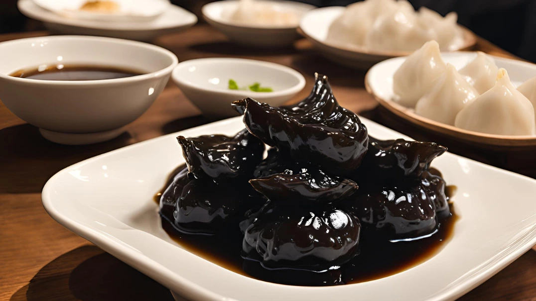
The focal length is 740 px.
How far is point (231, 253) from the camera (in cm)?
36.0
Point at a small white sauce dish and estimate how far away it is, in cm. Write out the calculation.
Pixel: (239, 70)
Edge pixels: (176, 83), (304, 82)
Apparent span = sqrt((304 - 176)^2 + (83 - 82)^2) = 128 px
Actual span: about 9.8 cm
Distance from the camera = focal length * actual span / apparent span = 740 * 9.8 / 128 = 56.7 cm
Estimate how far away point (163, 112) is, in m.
0.552
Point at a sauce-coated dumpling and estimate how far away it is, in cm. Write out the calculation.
Pixel: (311, 130)
Edge pixels: (232, 104), (366, 146)
Apparent span = sqrt((366 - 232)^2 + (146 - 104)^2) = 140 px
Actual span: about 6.8 cm
Distance from the camera = focal length * actual span / apparent span = 740 * 6.8 / 140 = 35.9 cm
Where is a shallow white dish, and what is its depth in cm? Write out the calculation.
Pixel: (351, 54)
Edge pixels: (301, 32), (470, 47)
Apparent span = sqrt((470 - 301)^2 + (47 - 32)^2) = 170 px
Actual span: about 15.6 cm
Distance from the camera = focal length * actual span / apparent span = 740 * 15.6 / 170 = 67.9 cm
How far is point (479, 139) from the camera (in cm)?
46.5
